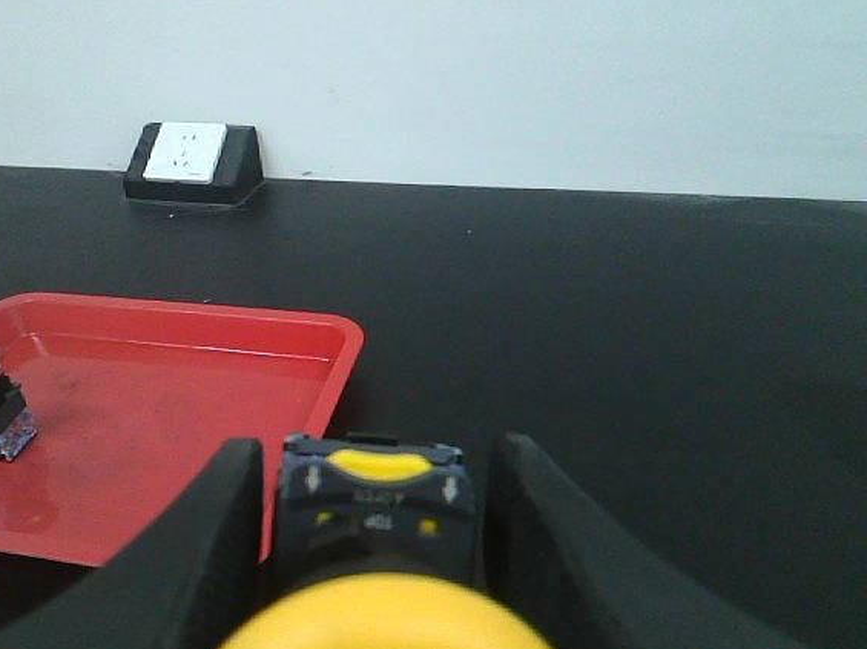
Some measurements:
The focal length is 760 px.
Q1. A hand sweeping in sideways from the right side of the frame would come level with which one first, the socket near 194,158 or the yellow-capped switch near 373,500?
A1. the yellow-capped switch

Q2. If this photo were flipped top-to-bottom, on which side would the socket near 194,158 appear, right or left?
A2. left

